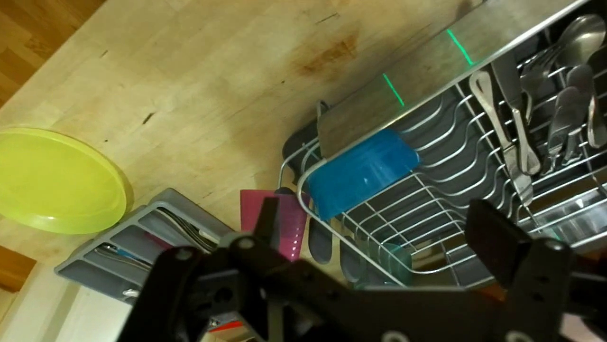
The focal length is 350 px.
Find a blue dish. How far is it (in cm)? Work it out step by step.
Position in the image: (363, 171)
Edges: (313, 201), (407, 144)
Span in the image = sqrt((407 - 313)^2 + (201 - 144)^2) = 110 px
Actual span ≈ 10.2 cm
Distance = focal length * actual span / span in the image = 350 * 10.2 / 110 = 32.5 cm
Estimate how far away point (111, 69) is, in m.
0.367
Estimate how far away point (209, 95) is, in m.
0.395
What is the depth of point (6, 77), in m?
1.283
